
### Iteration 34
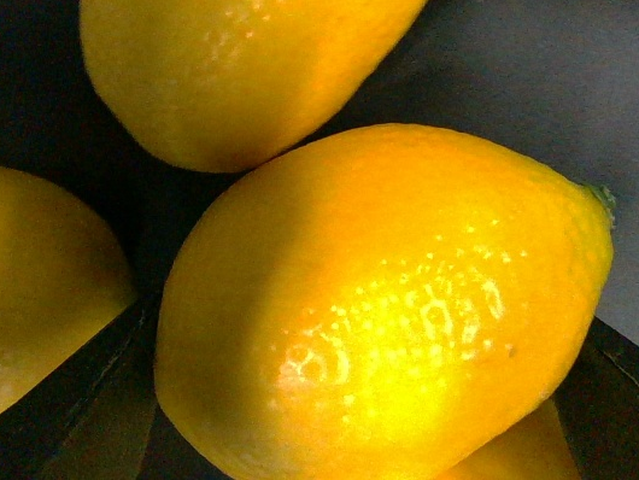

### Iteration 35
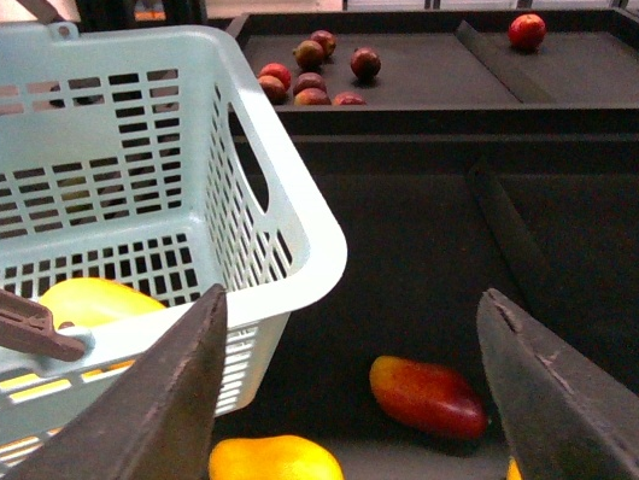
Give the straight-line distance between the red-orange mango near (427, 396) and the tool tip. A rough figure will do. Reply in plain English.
Approximately 0.40 m.
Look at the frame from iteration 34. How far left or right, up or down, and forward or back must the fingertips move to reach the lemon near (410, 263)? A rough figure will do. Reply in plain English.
The lemon near (410, 263) is 0.01 m to the right, 0.03 m up and 0.03 m back.
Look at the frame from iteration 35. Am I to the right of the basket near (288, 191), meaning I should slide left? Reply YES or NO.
YES
